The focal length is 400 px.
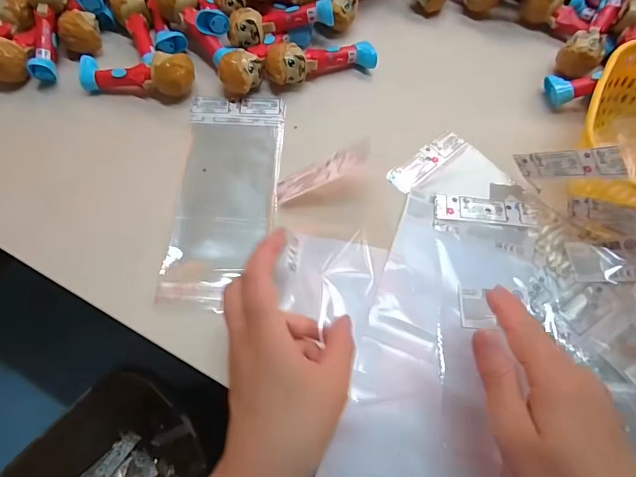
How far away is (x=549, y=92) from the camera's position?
468 mm

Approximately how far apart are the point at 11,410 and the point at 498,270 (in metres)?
1.490

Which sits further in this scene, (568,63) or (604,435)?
(568,63)

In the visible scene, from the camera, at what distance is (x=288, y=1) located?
19.38 inches

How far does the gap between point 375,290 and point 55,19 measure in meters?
0.472

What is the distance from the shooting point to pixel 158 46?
466 millimetres

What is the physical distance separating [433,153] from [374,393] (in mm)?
252

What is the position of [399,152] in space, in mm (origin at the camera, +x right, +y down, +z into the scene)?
(105, -113, 536)

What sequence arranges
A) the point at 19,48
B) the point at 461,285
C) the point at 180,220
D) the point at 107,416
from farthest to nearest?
1. the point at 107,416
2. the point at 180,220
3. the point at 19,48
4. the point at 461,285

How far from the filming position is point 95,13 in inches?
18.53

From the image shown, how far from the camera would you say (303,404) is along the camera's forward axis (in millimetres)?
235

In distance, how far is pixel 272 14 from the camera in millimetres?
462

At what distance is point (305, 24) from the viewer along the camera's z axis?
0.466 metres

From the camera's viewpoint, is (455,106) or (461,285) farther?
(455,106)

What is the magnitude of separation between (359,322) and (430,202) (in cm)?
14.5

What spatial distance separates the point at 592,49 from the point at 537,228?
22.7 centimetres

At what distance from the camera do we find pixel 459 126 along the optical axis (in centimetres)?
53.2

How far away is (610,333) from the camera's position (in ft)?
1.176

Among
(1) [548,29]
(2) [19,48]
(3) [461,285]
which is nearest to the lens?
(3) [461,285]

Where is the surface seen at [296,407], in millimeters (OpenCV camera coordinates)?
(-13, 98, 233)

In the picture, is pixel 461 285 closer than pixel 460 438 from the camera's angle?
No

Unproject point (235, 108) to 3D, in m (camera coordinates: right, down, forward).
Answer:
(-0.095, -0.147, 0.451)

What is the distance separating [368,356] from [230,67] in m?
0.322
